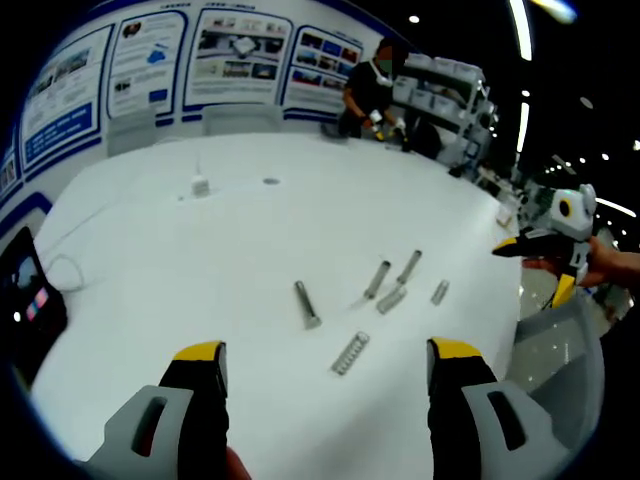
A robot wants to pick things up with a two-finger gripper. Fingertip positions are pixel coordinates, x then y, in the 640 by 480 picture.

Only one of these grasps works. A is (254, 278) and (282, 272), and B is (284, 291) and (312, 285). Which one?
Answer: B

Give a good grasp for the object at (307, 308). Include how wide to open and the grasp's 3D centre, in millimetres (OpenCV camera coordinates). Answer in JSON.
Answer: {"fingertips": [[292, 308], [317, 300]], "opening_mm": 32, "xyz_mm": [-21, 68, 235]}

